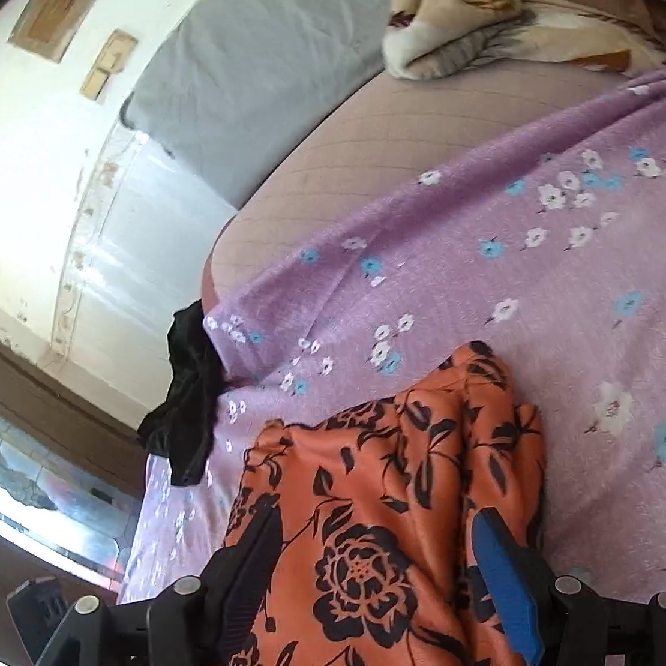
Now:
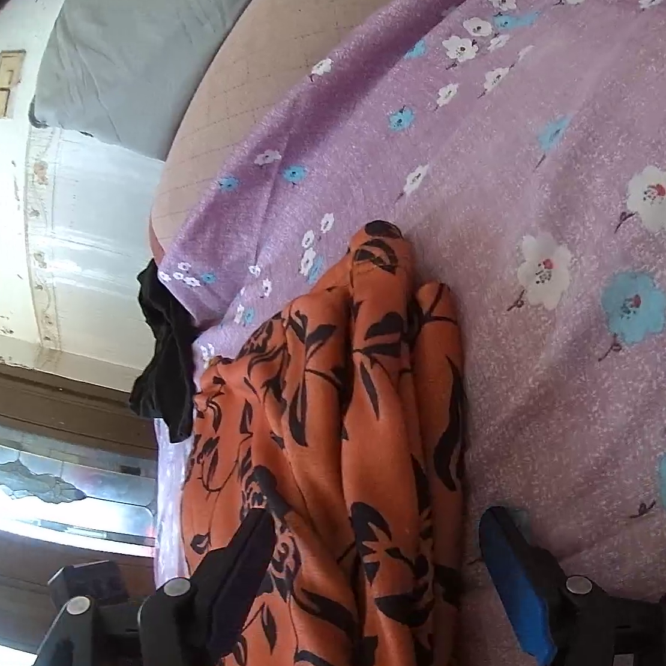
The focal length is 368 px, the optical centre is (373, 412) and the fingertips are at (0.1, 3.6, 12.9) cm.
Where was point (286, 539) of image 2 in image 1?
[394, 589]
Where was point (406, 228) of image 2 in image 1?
[498, 351]
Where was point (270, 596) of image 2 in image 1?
[358, 639]
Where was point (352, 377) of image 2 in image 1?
[472, 464]
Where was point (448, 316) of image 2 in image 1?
[538, 431]
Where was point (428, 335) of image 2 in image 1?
[525, 442]
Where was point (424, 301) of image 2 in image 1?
[523, 416]
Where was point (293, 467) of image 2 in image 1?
[419, 529]
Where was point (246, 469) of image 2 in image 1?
[335, 527]
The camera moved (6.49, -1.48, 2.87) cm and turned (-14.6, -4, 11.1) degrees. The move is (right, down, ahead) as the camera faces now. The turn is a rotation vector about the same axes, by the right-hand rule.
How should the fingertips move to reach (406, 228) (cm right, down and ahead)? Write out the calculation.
Same point in image 1: (498, 351)
Lens distortion: noticeable, but triangulation still works here
Corrected for the turn = (498, 351) rotated by (14.6, 4, -11.1) degrees = (515, 216)
Shift in x = 515 - 406 = 109 px
Pixels from centre = 515 - 373 = 142 px
Depth = (focal length · move right - pixels from centre · move ahead) / shift = (368 · 6.49 - 142 · 2.87) / 109 = (2388.32 - 407.54) / 109 = 1980.78 / 109 = 18.2 cm
Right of the camera ≈ 1.8 cm
Down from the camera ≈ -10.0 cm
From the fingertips = (right, down, depth) - fingertips = (1.8, -10.0, 18.2) - (0.1, 3.6, 12.9) = (1.7, -13.6, 5.3) cm
Between the fingers? no
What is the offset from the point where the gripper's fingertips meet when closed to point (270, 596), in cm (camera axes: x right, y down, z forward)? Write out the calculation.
Same point in image 1: (358, 639)
Lens distortion: too large to triangulate
Depth by eye ≈ 14.1 cm
Right of the camera ≈ -4.5 cm
Down from the camera ≈ 8.0 cm
From the fingertips = (right, down, depth) - fingertips = (-4.5, 8.0, 14.1) - (0.1, 3.6, 12.9) = (-4.6, 4.4, 1.2) cm
Between the fingers? no
